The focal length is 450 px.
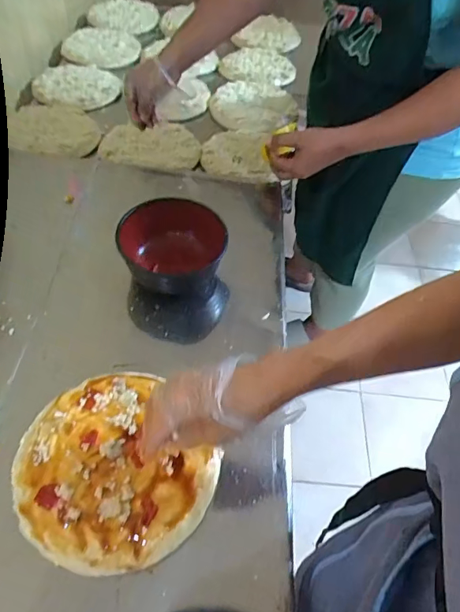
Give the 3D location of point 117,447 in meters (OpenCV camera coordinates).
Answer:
(-0.114, 0.144, 0.456)

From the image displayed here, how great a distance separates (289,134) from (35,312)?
468 mm

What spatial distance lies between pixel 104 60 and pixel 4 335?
91.7 cm

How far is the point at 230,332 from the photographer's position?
1.893 feet

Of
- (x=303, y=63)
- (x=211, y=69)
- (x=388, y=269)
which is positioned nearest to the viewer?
(x=211, y=69)

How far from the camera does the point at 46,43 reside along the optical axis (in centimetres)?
143.8

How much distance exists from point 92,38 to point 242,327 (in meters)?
1.09

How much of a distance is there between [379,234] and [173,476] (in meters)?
0.73

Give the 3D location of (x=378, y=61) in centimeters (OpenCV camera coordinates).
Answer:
(23.9, -39.4, 72.8)

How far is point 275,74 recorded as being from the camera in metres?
1.17

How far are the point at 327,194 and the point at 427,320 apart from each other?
2.001 ft

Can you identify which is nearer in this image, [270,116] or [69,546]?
[69,546]

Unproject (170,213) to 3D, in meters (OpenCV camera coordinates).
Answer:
(-0.082, -0.129, 0.629)

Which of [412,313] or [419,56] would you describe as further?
[419,56]

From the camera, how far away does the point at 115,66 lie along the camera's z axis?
3.794 ft

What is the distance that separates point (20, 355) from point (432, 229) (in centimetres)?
189.0

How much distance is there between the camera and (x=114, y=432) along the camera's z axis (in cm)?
46.5

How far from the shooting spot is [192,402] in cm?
36.7

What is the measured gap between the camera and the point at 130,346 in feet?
2.03

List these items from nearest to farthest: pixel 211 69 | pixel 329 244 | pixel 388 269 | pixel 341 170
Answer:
pixel 341 170
pixel 329 244
pixel 211 69
pixel 388 269

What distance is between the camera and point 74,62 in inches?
46.73

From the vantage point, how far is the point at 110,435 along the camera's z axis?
46.4 centimetres

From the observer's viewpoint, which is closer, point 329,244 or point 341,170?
point 341,170
